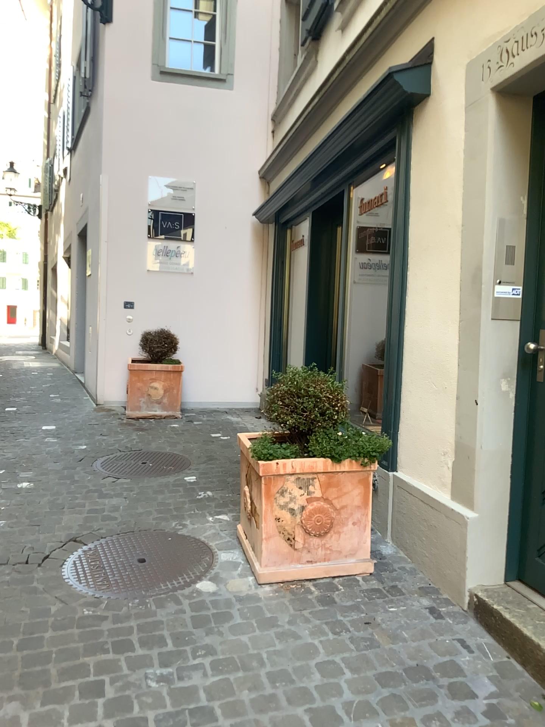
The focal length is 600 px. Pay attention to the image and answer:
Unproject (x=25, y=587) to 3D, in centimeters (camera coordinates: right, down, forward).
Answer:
(-108, 99, 263)

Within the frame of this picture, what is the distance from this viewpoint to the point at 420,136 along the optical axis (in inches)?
119

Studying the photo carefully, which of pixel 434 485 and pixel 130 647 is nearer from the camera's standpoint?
pixel 130 647

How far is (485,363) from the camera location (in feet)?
8.18

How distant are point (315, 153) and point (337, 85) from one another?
1.52 feet

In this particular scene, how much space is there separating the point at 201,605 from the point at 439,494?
1176 mm

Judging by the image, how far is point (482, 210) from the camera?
2482mm

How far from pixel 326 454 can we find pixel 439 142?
5.13ft

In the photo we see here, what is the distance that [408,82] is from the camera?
2916mm

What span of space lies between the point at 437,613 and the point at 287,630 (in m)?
0.65

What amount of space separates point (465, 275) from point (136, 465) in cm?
284

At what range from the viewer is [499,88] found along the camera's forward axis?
2.41 meters

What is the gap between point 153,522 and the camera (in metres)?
3.39

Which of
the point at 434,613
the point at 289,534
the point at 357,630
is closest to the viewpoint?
the point at 357,630

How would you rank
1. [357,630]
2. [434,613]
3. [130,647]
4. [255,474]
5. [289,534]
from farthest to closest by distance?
[255,474] > [289,534] > [434,613] > [357,630] > [130,647]

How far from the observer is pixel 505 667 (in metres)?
2.17

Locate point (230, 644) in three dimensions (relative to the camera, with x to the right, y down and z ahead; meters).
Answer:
(-0.16, 1.05, 2.25)

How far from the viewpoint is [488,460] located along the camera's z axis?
253 cm

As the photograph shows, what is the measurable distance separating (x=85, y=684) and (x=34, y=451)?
295 cm

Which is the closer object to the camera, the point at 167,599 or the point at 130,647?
the point at 130,647

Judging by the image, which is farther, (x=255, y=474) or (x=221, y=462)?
(x=221, y=462)

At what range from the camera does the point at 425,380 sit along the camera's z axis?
2.98 meters

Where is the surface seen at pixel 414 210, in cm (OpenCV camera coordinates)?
(71, -77, 306)
